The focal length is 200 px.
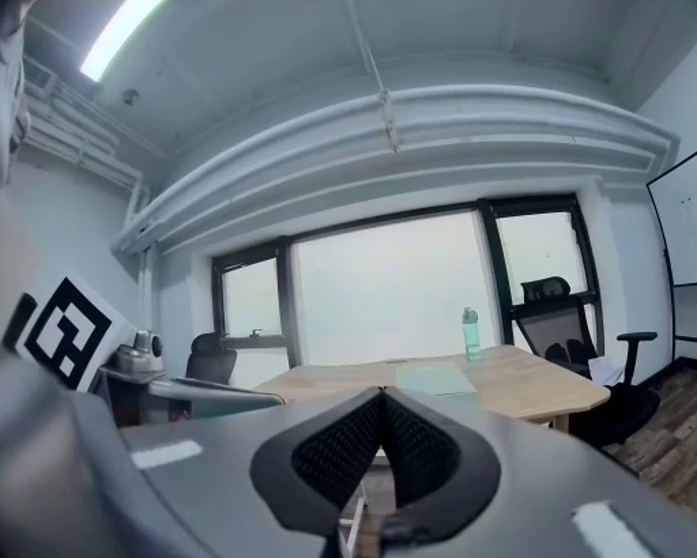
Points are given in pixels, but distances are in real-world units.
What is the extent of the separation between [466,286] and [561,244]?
892 mm

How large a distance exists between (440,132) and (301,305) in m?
1.603

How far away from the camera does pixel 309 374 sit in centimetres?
110.4

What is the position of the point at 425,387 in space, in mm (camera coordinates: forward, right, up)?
(548, 226, -332)

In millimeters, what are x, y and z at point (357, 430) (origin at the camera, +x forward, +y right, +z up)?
(74, 2, -63)

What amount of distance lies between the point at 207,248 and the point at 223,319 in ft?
2.359

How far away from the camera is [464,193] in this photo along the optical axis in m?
1.225

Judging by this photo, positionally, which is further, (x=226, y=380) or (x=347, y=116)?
(x=226, y=380)

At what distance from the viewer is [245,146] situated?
3.311 ft

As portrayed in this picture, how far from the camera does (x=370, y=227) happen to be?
1.619 meters

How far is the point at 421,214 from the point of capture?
1453 millimetres

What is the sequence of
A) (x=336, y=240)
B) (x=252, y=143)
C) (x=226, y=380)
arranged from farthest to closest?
(x=336, y=240)
(x=226, y=380)
(x=252, y=143)

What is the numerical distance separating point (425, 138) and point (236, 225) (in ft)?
5.207

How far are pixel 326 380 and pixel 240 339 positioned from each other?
129.8cm

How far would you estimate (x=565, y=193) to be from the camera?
1042 millimetres

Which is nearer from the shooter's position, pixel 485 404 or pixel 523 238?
pixel 485 404

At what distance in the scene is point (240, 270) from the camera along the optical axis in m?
2.004

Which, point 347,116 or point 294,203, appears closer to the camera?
point 347,116

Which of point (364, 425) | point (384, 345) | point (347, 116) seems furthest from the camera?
point (384, 345)

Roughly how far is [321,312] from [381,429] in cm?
162.3

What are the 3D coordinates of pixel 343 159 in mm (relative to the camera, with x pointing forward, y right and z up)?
(1180, -46, 735)

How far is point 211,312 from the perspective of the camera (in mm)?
1949

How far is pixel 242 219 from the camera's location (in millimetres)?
1658
